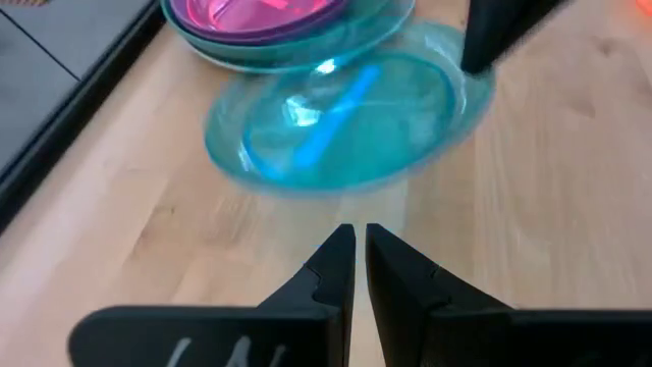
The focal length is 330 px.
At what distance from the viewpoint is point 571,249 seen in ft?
0.695

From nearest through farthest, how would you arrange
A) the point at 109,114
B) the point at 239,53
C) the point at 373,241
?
the point at 373,241 → the point at 239,53 → the point at 109,114

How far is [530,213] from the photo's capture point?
0.227 meters

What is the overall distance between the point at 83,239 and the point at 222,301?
4.96 inches

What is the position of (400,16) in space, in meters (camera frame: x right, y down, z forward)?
(0.072, -0.169, 0.326)

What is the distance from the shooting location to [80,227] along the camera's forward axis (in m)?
0.252

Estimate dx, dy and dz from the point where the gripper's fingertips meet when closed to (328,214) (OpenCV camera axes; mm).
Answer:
(-10, 1, 130)

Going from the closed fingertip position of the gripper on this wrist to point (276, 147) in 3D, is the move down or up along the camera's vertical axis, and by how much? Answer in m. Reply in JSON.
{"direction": "up", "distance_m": 0.052}

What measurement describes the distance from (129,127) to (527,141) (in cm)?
34.3

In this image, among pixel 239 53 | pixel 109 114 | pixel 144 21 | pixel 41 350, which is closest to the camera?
pixel 41 350

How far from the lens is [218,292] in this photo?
0.217 meters

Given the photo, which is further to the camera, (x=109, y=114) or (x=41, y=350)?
(x=109, y=114)

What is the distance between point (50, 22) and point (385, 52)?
2788mm

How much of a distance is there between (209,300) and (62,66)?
2.325 metres

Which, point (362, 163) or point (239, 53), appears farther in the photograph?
point (239, 53)

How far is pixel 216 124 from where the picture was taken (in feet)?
0.967

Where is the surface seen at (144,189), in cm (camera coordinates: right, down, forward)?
(-15.0, 0.2, 26.6)

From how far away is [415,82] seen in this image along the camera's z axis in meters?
0.299

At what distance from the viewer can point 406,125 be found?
0.903 ft

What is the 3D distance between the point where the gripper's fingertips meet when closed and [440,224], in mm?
137

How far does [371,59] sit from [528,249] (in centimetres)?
21.3

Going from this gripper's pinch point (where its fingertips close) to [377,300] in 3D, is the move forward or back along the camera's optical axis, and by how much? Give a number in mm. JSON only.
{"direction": "back", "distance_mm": 18}

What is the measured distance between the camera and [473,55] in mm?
172

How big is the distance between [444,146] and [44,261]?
0.315m

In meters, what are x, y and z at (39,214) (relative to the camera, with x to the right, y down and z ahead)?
(-0.232, 0.022, 0.262)

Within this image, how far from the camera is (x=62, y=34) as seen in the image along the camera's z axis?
207.1cm
